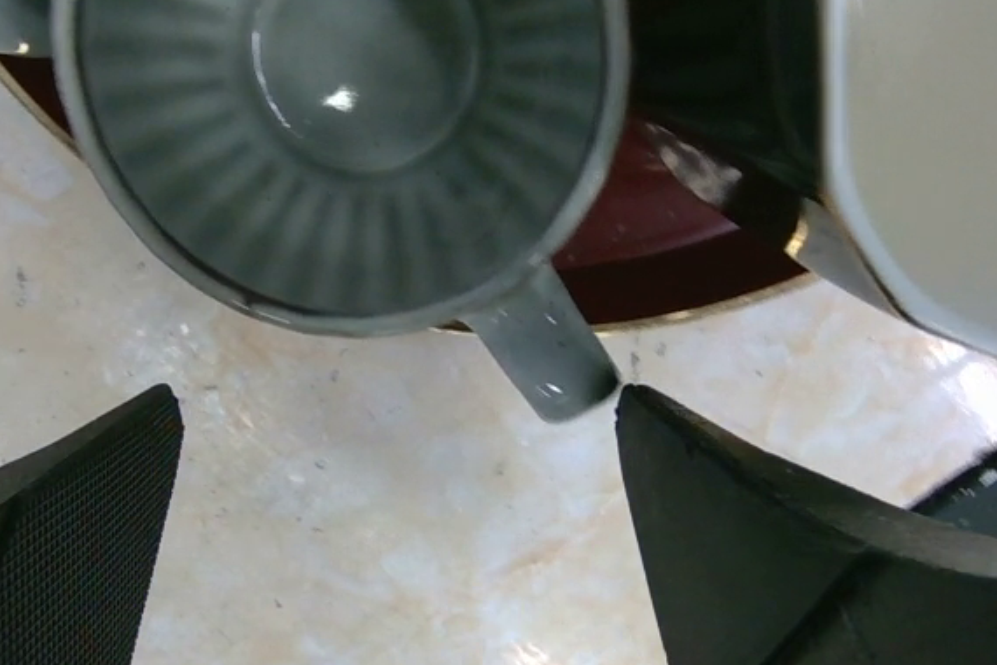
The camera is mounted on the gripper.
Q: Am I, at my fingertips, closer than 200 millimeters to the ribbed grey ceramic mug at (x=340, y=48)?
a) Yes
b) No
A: a
